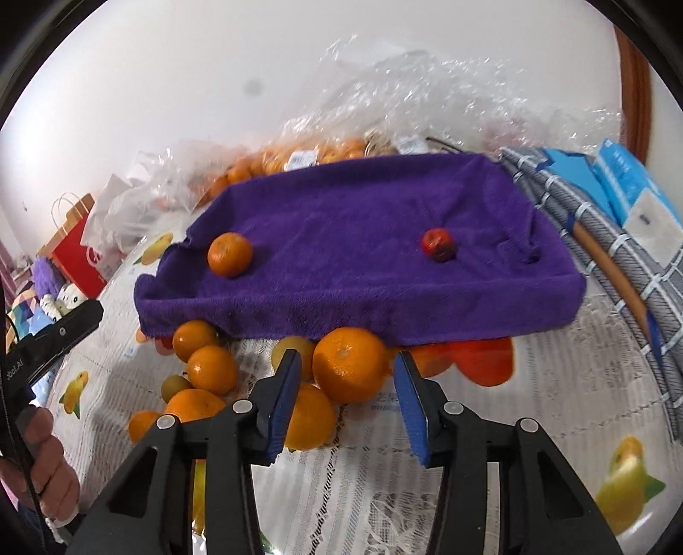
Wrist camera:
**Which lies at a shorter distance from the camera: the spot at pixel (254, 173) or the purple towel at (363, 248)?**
The purple towel at (363, 248)

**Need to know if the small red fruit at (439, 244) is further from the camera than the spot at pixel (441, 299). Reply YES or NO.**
YES

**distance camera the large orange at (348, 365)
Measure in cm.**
12.1 cm

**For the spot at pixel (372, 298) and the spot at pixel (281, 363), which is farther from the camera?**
The spot at pixel (372, 298)

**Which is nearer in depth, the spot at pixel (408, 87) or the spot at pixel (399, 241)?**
The spot at pixel (399, 241)

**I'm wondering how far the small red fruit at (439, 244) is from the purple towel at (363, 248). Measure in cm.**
6.3 cm

